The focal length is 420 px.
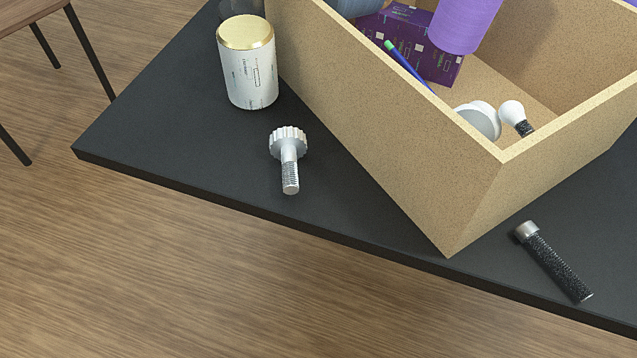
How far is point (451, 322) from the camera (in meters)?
1.187

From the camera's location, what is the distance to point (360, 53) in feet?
1.439

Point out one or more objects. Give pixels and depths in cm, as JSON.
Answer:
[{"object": "bolt", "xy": [288, 150], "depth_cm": 51.9}, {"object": "can", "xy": [249, 61], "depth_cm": 53.5}, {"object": "bulb", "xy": [515, 117], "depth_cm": 50.0}]

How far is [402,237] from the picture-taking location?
0.488 meters

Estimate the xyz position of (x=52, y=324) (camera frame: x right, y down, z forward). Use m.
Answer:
(-0.734, 0.401, 1.166)

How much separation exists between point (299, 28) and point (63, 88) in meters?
1.594

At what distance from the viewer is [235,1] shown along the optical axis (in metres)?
0.672

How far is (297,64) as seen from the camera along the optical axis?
58.0cm

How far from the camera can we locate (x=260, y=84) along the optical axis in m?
0.570

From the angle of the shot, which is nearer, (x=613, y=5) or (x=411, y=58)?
(x=613, y=5)

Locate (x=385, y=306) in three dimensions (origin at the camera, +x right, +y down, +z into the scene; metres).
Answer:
(0.192, 0.365, 1.211)

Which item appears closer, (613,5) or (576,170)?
(613,5)

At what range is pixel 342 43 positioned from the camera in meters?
0.459

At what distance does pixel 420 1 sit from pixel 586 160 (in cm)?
38.3

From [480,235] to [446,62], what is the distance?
0.264 m

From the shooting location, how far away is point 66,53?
1.871 m

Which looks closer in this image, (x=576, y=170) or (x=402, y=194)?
(x=402, y=194)

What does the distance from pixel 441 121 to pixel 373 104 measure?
10.2 centimetres
